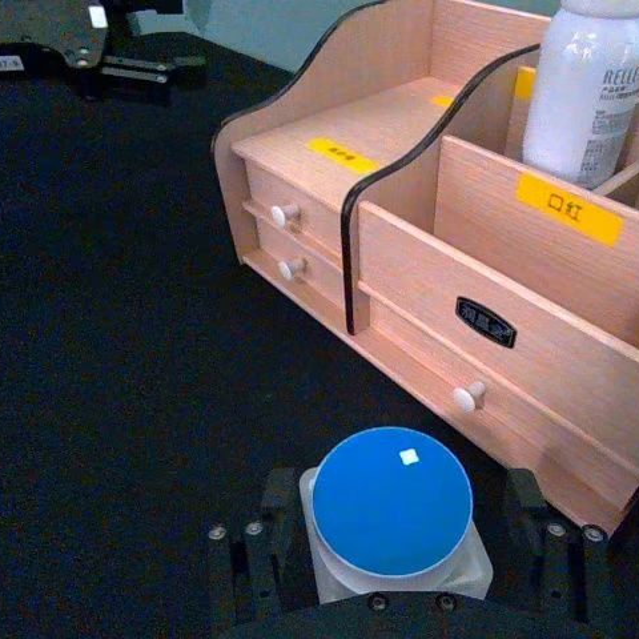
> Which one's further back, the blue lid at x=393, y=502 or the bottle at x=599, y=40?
bottle
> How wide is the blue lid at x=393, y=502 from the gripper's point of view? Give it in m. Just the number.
0.052
